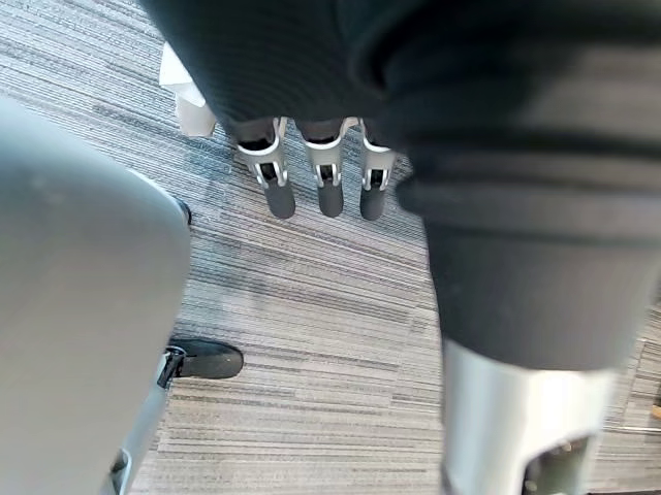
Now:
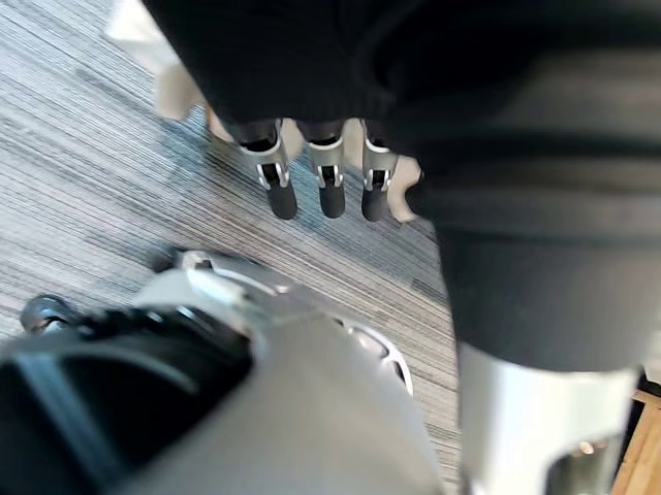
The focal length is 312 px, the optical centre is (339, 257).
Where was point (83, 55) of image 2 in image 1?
[95, 90]
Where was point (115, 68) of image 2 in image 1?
[130, 97]
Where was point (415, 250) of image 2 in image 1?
hidden
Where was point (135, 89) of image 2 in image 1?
[154, 113]
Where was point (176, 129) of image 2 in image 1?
[201, 145]
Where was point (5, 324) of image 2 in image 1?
hidden
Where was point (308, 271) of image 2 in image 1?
[352, 255]
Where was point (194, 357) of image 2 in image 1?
moved
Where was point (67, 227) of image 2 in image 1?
hidden
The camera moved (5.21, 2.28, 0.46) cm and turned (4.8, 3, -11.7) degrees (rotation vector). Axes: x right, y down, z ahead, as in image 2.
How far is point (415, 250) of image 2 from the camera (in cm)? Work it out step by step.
In image 1: hidden, so can't triangulate
Depth by eye ~ 72.9 cm
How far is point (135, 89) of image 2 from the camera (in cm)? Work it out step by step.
In image 1: (154, 113)
Lens distortion: small
With the camera's turn undone = (154, 113) rotated by (-4.8, -3, 11.7) degrees = (170, 104)
Disparity in x = 170 - 135 = 35 px
Pixels from centre = 170 - 339 = -169 px
Depth = (focal length * move right - pixels from centre * move ahead) / disparity = (312 * 5.21 - (-169) * 0.46) / 35 = (1625.52 - (-77.74)) / 35 = 1703.26 / 35 = 48.7 cm
